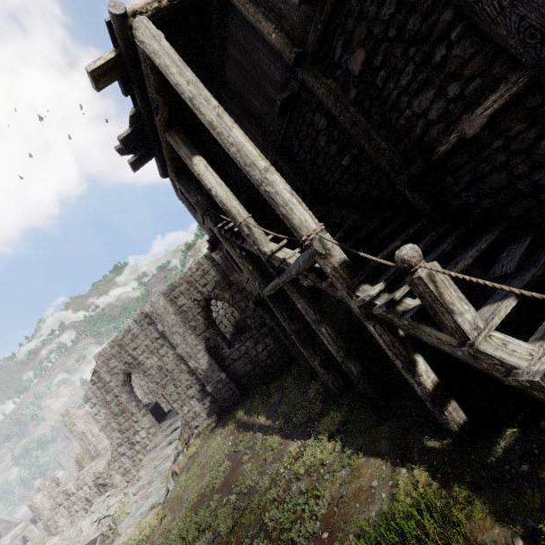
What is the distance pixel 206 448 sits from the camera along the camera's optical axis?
44.7 ft

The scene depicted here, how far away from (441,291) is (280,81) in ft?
18.3

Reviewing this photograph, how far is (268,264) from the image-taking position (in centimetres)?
684

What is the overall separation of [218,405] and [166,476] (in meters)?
3.95

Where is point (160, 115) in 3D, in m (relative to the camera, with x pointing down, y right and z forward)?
(-3.74, -2.66, 6.76)

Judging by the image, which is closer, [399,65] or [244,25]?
[399,65]

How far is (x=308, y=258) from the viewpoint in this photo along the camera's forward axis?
16.0 feet

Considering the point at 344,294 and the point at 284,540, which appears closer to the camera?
the point at 344,294

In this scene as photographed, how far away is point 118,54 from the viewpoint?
561 centimetres

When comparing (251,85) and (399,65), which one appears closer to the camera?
(399,65)

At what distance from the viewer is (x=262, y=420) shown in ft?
39.1

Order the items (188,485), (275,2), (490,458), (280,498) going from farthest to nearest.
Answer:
1. (188,485)
2. (280,498)
3. (275,2)
4. (490,458)

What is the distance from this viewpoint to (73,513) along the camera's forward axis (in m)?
17.7

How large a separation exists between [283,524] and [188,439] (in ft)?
38.6

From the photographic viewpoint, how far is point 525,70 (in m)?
3.02

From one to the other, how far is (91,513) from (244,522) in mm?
15325

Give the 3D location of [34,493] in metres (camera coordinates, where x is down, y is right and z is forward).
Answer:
(13.59, -14.63, 17.61)

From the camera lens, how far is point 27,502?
17.8 metres

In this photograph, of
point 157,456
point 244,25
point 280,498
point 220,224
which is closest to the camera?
point 244,25

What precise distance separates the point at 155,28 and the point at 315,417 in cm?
1047

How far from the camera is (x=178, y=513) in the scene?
430 inches

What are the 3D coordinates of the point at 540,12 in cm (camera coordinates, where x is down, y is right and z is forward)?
(-247, 255, 268)

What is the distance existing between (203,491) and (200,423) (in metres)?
5.56
